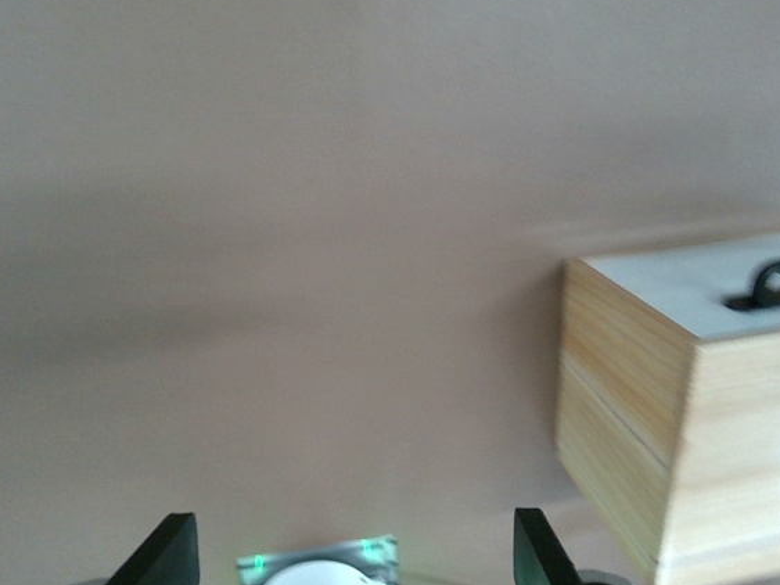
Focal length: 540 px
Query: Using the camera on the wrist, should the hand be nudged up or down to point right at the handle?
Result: up
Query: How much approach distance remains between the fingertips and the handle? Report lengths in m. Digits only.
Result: 0.255
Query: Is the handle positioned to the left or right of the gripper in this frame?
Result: right
